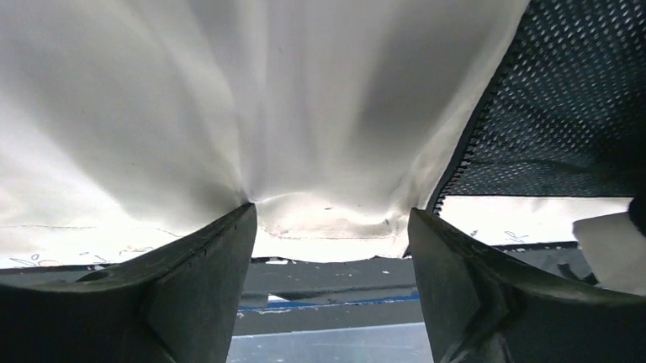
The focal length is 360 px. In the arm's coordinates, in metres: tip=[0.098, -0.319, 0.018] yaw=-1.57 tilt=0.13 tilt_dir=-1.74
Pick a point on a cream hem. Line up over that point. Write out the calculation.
Cream hem: at (328, 228)
Going straight down, the gripper lands at: (327, 209)
Error right in the image ≈ 0.001 m
Error up in the image ≈ -0.017 m
Image right, in the arm's axes = (cos(yaw), sin(yaw)) = (cos(-1.57), sin(-1.57)) = (0.001, -1.000)
Image up, in the arm's axes = (-sin(yaw), cos(yaw)) = (1.000, 0.001)
Move = error right × image right + error up × image up = 0.001 × (0.001, -1.000) + (-0.017) × (1.000, 0.001) = (-0.017, -0.001) m
Goal = tip + move = (0.098, -0.319) + (-0.017, -0.001) = (0.081, -0.320) m
Length of the move = √((-0.017)² + (-0.001)²) = 0.017 m
Lined up before moving (within 0.02 m)? 0.017 < 0.02, so yes
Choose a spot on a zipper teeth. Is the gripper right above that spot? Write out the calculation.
Zipper teeth: at (472, 139)
Going straight down, the gripper lands at: (327, 209)
Error right in the image ≈ 0.051 m
Error up in the image ≈ 0.036 m
Image right, in the arm's axes = (cos(yaw), sin(yaw)) = (cos(-1.57), sin(-1.57)) = (0.001, -1.000)
Image up, in the arm's axes = (-sin(yaw), cos(yaw)) = (1.000, 0.001)
Move = error right × image right + error up × image up = 0.051 × (0.001, -1.000) + 0.036 × (1.000, 0.001) = (0.036, -0.051) m
Goal = tip + move = (0.098, -0.319) + (0.036, -0.051) = (0.134, -0.370) m
Length of the move = √(0.036² + (-0.051)²) = 0.062 m
Lined up (within 0.02 m)? 0.062 ≥ 0.02, so no
